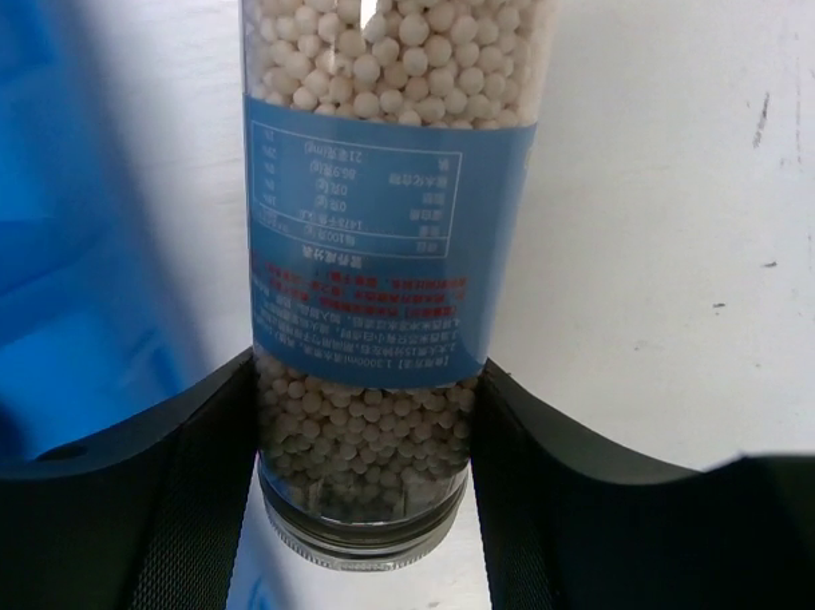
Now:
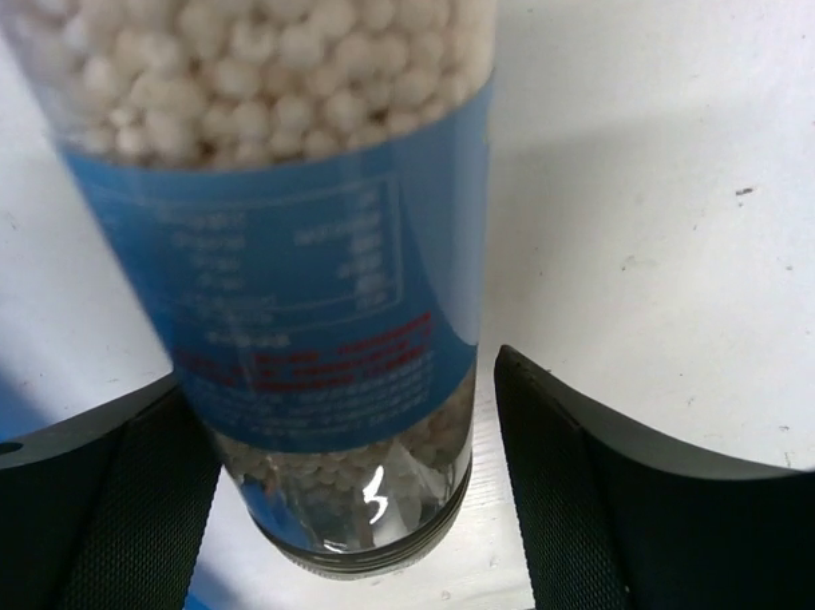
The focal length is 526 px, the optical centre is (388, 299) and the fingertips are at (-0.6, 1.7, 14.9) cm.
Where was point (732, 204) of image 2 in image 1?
[711, 312]
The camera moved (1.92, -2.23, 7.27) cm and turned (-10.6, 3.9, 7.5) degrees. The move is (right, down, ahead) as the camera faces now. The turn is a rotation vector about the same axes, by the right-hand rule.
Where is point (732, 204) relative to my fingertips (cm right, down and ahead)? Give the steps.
In image 1: (711, 312)
Lens distortion: small
With the camera's turn undone = (711, 312) rotated by (10.6, -3.9, -7.5) degrees = (662, 176)
Shift in x = 662 - 732 = -70 px
Pixels from centre = 662 - 388 = 274 px
Depth = (focal length · move right - pixels from centre · move ahead) / shift = (526 · 1.92 - 274 · 7.27) / (-70) = (1009.92 - 1991.98) / (-70) = -982.06 / (-70) = 14.0 cm
Right of the camera ≈ 9.3 cm
Down from the camera ≈ -2.6 cm
From the fingertips = (right, down, depth) - fingertips = (9.3, -2.6, 14.0) - (-0.6, 1.7, 14.9) = (9.9, -4.3, -0.9) cm
Between the fingers? no
